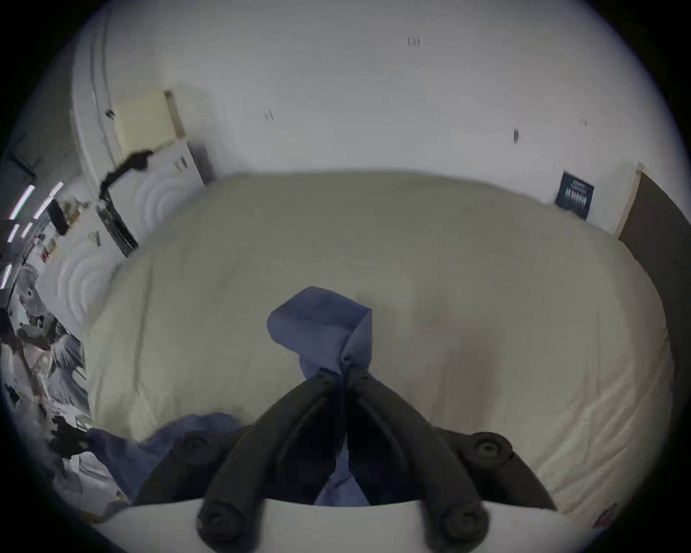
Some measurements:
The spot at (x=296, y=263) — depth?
35.0 centimetres
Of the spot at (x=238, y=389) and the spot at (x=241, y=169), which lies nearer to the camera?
the spot at (x=238, y=389)
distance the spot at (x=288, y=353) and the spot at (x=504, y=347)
27.6 centimetres
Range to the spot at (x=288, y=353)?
23.9 centimetres
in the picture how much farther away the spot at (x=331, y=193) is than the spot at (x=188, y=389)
32.9 centimetres
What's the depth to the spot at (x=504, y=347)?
19.8 centimetres
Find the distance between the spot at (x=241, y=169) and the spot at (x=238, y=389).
117.2 centimetres
